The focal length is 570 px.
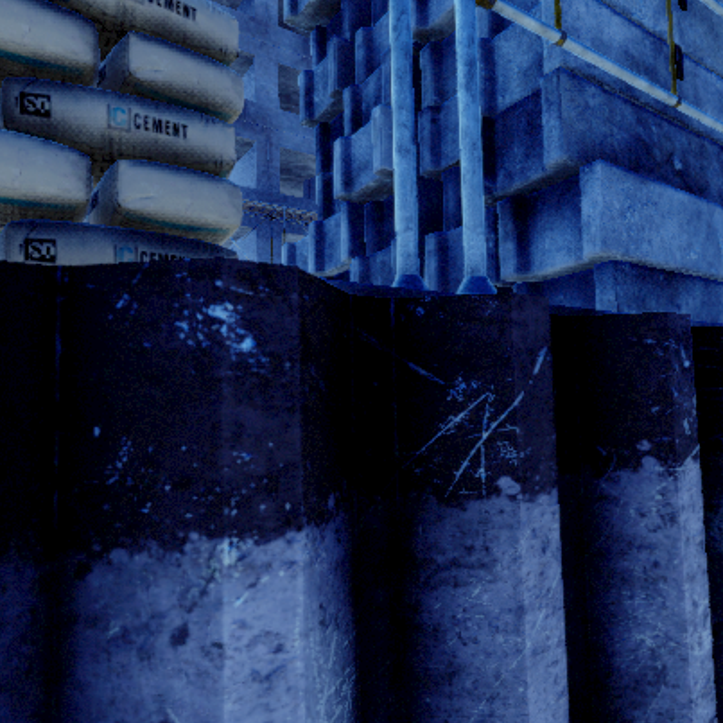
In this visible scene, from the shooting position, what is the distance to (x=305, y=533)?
30.7 inches

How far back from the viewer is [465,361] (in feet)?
3.27

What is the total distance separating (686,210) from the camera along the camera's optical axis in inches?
97.9

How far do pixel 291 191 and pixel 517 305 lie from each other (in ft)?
114

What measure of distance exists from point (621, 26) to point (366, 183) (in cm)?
161

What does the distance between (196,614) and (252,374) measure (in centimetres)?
29

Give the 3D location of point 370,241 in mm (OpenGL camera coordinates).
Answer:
(81, 785, -3761)

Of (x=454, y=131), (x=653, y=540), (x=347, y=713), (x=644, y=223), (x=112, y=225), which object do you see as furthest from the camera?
(x=454, y=131)

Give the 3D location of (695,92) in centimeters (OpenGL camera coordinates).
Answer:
(170, 137, -271)

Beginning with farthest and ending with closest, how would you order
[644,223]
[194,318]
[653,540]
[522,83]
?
[522,83]
[644,223]
[653,540]
[194,318]

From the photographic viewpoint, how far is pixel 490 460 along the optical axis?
977 millimetres

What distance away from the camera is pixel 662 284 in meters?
2.42

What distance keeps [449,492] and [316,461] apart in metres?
0.28

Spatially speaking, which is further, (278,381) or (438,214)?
(438,214)

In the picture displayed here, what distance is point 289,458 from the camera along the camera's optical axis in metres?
0.77

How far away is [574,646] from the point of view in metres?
1.20

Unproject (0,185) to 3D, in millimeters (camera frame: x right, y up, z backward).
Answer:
(-888, 442, -1578)

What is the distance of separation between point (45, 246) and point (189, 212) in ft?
1.25

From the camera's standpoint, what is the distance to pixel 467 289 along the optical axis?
1.31 metres

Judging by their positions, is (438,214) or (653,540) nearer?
(653,540)

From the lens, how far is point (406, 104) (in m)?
1.30

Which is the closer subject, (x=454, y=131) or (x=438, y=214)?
(x=454, y=131)

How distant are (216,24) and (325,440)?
1670 mm
